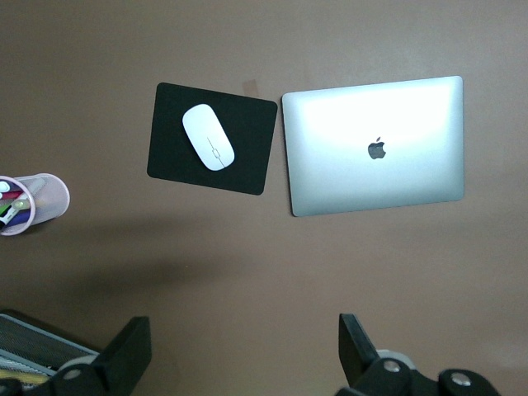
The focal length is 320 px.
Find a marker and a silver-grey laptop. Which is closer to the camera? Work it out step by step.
Marker: pixel (6, 186), depth: about 44.5 cm
Silver-grey laptop: pixel (376, 146), depth: about 54.2 cm
Compare the depths: 44.5 < 54.2
Answer: marker
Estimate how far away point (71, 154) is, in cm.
55.2
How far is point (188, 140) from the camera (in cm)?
54.7
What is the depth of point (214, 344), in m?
0.61
